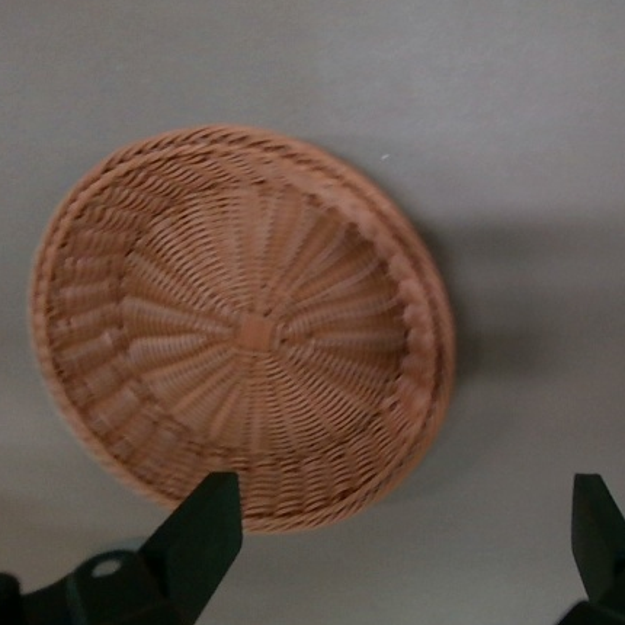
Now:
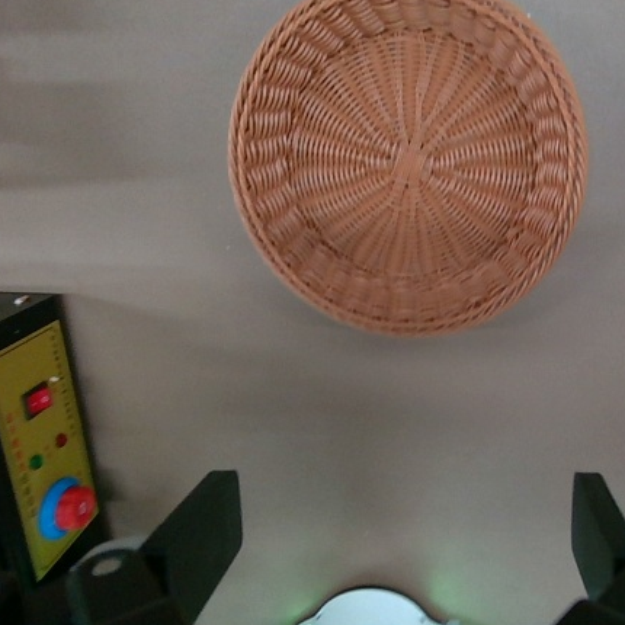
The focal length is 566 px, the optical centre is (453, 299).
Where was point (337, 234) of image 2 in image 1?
[185, 409]
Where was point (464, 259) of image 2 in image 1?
[335, 433]
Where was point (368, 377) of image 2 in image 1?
[242, 560]
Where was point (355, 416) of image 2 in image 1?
[232, 603]
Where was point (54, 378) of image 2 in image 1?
out of view
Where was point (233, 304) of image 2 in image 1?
[80, 483]
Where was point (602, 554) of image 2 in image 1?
on the gripper
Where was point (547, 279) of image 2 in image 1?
[439, 450]
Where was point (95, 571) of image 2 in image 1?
on the gripper
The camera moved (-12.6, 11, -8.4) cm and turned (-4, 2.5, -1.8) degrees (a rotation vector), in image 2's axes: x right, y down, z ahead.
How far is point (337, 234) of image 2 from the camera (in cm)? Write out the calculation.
Same point in image 1: (185, 409)
Lens distortion: small
With the camera's turn undone = (185, 409) rotated by (4, -2.5, 1.8) degrees = (154, 362)
Disparity in x = 154 - 337 = -183 px
Pixels from centre = 154 - 453 = -299 px
Depth = (focal length × move right - pixels from centre × move ahead) / disparity = (566 × (-12.6) - (-299) × (-8.4)) / (-183) = (-7131.6 - 2511.6) / (-183) = -9643.2 / (-183) = 52.7 cm
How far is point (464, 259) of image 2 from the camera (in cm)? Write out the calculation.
Same point in image 1: (335, 433)
Lens distortion: small
With the camera's turn undone = (335, 433) rotated by (4, -2.5, 1.8) degrees = (307, 389)
Disparity in x = 307 - 464 = -157 px
Pixels from centre = 307 - 453 = -146 px
Depth = (focal length × move right - pixels from centre × move ahead) / disparity = (566 × (-12.6) - (-146) × (-8.4)) / (-157) = (-7131.6 - 1226.4) / (-157) = -8358 / (-157) = 53.2 cm
